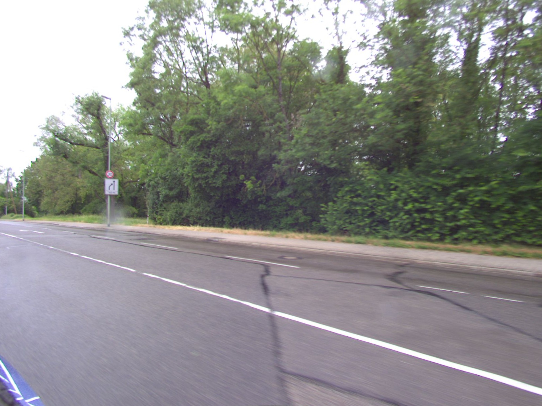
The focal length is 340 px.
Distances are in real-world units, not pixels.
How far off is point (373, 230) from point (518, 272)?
713 cm

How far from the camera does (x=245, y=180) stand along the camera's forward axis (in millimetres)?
21034

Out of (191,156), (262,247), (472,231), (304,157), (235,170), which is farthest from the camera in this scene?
(235,170)

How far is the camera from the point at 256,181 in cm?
2435

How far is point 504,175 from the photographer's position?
11958 millimetres

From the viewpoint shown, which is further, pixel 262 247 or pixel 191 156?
pixel 191 156

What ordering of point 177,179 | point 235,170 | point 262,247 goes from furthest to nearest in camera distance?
point 177,179, point 235,170, point 262,247

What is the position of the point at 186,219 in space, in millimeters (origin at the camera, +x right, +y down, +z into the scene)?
(-6464, 1209, 25754)

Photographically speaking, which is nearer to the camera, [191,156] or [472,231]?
[472,231]

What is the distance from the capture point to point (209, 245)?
47.8 feet

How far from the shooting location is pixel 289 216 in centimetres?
2578

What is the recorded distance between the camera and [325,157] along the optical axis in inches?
619

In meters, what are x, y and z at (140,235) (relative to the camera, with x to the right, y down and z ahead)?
(-8.29, 1.99, 21.42)

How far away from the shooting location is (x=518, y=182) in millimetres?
11249

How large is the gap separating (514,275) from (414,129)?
8216 millimetres

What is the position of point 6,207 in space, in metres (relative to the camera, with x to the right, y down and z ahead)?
(-56.00, 1.01, 71.79)

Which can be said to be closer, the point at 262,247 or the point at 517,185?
the point at 517,185

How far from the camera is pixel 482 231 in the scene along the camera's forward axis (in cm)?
1141

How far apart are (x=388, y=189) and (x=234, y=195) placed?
13.0 meters

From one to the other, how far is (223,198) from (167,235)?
6.43 m

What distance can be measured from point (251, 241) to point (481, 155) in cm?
975

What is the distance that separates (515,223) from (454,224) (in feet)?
5.98

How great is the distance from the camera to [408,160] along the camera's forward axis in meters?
16.1
